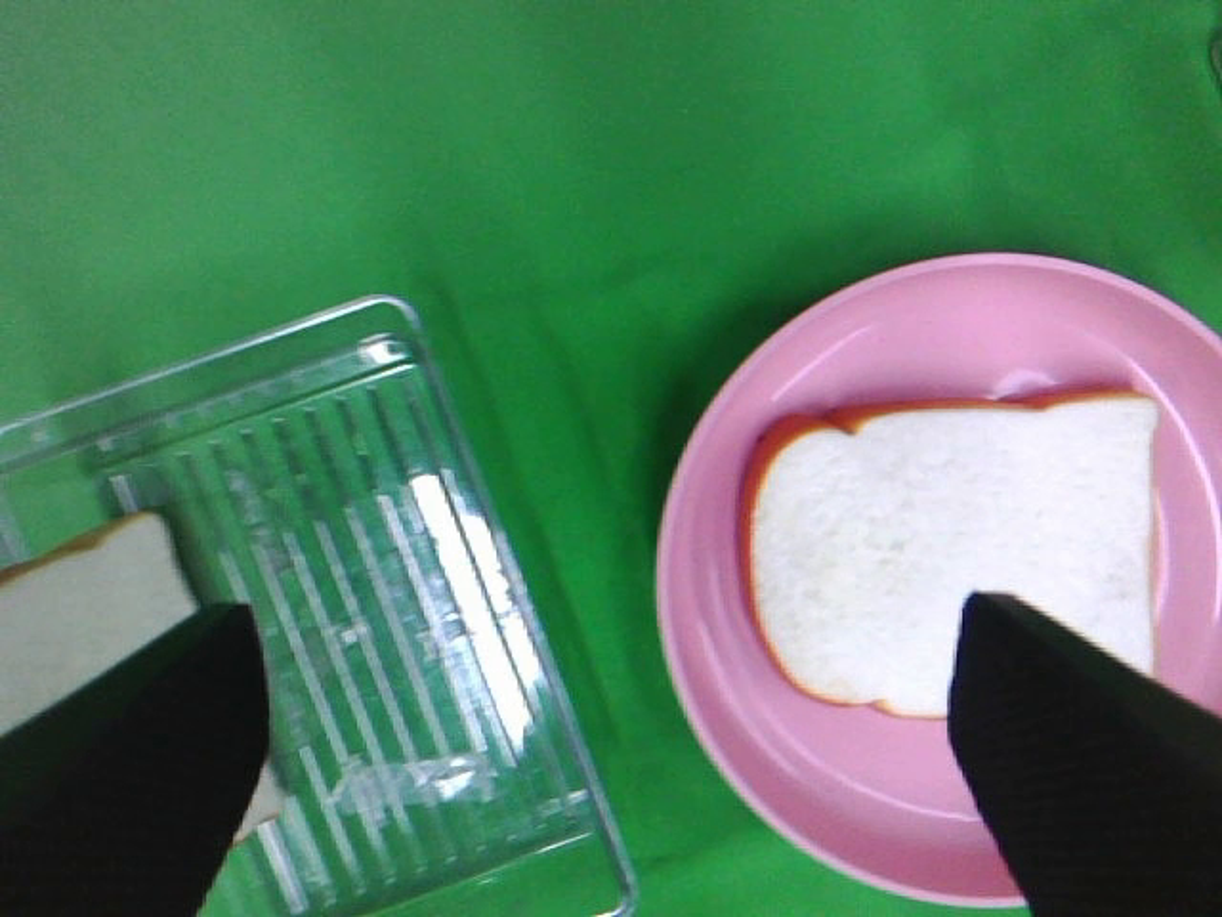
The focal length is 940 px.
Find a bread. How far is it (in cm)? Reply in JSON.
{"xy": [888, 511], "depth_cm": 30.5}
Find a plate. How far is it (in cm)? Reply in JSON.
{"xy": [863, 784], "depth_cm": 32.1}
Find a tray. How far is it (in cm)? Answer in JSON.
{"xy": [298, 453], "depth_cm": 31.8}
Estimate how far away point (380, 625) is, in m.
0.32
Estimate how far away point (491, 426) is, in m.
0.32
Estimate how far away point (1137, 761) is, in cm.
8.3
